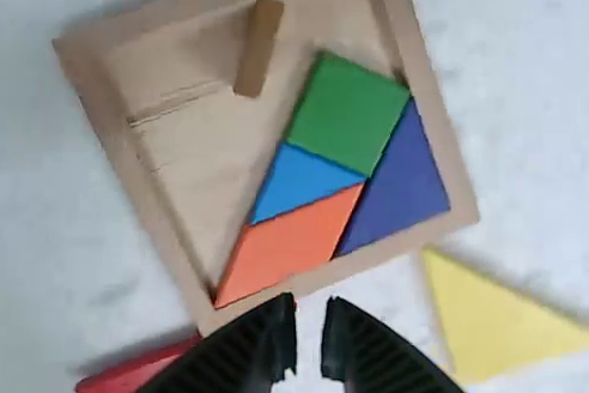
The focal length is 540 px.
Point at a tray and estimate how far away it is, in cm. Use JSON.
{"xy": [188, 152], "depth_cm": 20.0}
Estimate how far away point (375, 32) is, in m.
0.198
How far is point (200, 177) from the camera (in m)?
0.203
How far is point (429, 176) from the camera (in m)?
0.212
